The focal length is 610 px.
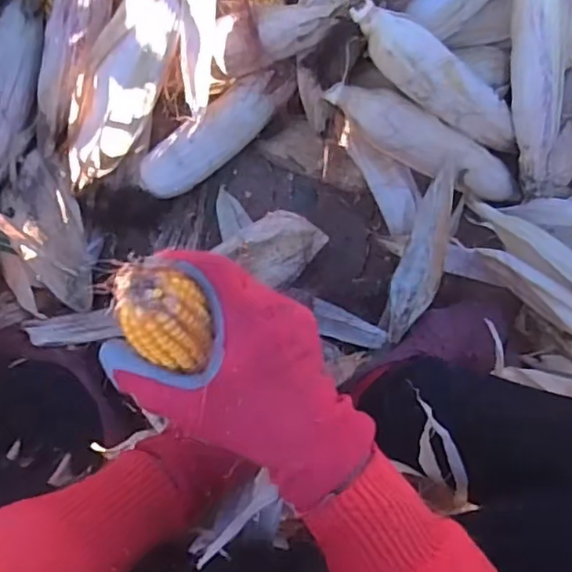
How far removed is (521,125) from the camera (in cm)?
64.0

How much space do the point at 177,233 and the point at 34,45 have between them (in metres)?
0.244

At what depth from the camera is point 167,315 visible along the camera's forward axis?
287 millimetres

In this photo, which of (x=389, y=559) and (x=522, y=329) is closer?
(x=389, y=559)

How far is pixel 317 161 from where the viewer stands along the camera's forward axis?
0.678 m

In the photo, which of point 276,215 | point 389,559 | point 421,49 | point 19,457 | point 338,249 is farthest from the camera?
point 338,249

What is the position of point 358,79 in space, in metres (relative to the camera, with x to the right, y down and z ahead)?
(0.078, -0.221, 0.650)

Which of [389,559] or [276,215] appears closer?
[389,559]

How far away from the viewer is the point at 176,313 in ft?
0.949

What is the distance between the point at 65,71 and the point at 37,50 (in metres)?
0.054

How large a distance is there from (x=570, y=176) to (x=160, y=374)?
1.817 feet

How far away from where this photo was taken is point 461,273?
0.682 metres

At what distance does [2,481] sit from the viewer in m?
0.492

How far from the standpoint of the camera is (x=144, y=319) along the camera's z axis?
28.7 cm

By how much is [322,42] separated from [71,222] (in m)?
0.309

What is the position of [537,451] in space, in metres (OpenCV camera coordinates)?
(0.194, 0.128, 0.462)

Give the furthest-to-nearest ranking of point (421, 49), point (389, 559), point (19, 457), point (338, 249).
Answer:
1. point (338, 249)
2. point (421, 49)
3. point (19, 457)
4. point (389, 559)

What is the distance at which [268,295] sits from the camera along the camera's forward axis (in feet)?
1.048

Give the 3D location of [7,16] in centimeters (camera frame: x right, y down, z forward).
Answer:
(-29.1, -28.4, 66.0)

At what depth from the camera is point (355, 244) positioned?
0.705m

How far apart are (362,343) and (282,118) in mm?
257

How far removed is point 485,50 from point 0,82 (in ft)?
1.695

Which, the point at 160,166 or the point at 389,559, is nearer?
the point at 389,559
